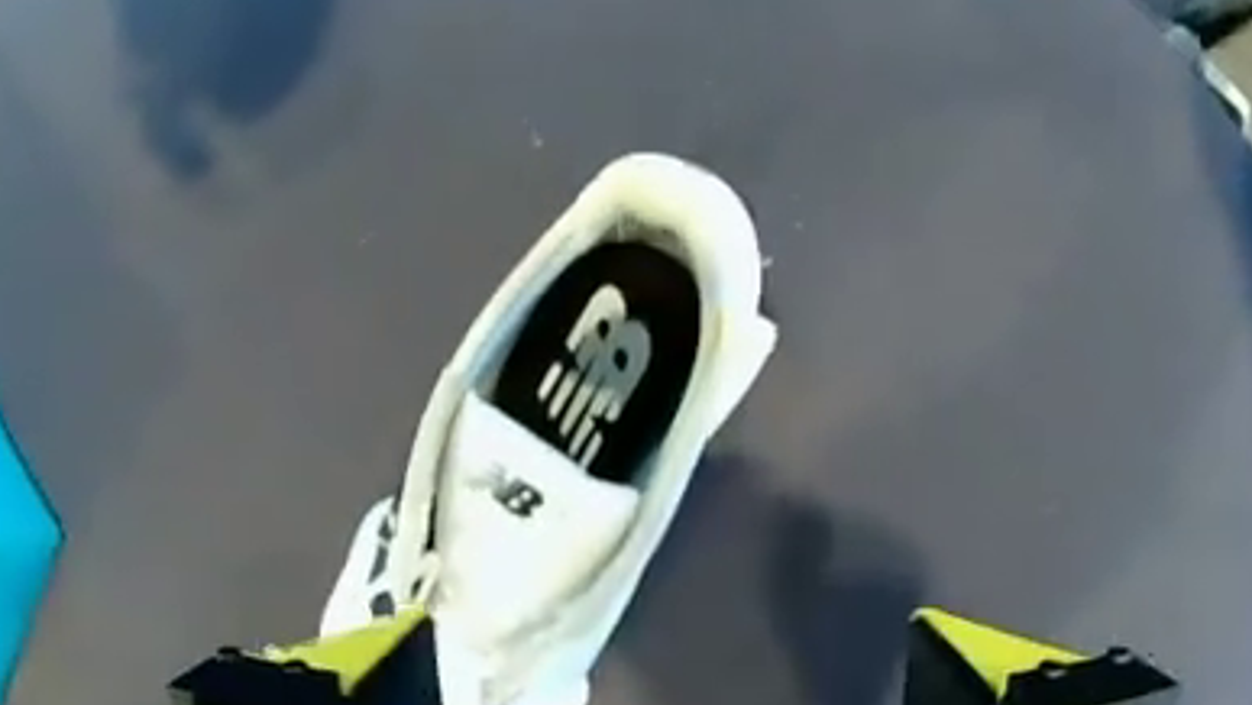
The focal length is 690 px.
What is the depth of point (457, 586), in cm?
18.0
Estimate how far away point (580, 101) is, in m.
0.28
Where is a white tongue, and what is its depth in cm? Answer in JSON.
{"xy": [528, 522], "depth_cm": 17.6}
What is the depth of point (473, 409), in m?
0.18
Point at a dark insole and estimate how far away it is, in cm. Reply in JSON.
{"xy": [600, 363], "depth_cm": 23.5}
